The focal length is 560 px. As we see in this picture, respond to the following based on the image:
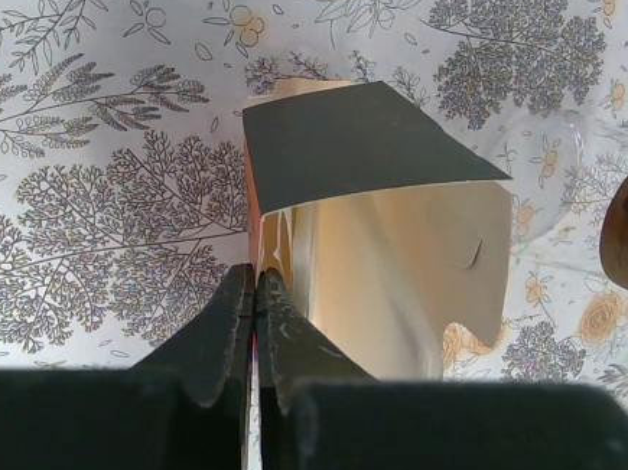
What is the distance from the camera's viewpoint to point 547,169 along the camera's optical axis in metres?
0.351

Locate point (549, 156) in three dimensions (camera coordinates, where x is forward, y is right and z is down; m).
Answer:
(0.348, 0.140, -0.048)

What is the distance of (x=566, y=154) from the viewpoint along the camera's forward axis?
0.354 m

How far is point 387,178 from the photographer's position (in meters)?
0.129

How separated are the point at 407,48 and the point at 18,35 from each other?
0.582 ft

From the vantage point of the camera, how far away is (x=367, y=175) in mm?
132

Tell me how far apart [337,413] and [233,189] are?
23.3cm

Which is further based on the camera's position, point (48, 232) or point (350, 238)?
point (48, 232)

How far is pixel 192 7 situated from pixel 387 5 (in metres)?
0.095

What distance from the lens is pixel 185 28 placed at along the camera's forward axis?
0.226 meters

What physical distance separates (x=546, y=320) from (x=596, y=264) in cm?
5.3

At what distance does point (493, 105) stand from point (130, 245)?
207 millimetres

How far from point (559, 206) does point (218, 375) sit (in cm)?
33.6

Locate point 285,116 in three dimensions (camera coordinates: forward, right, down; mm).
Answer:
(182, -10, -39)

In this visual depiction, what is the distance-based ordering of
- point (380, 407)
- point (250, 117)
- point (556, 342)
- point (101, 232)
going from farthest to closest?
point (556, 342)
point (101, 232)
point (250, 117)
point (380, 407)

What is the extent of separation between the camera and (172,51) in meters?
0.227

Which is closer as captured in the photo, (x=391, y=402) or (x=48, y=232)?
(x=391, y=402)

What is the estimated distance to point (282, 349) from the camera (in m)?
0.089

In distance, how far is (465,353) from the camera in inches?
14.73

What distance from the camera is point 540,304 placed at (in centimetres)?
39.1

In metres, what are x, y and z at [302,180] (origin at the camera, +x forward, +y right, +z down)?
(0.131, -0.003, -0.013)

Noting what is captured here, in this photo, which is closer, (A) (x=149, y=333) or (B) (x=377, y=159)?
(B) (x=377, y=159)

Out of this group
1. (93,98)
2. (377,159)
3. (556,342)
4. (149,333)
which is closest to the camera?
(377,159)
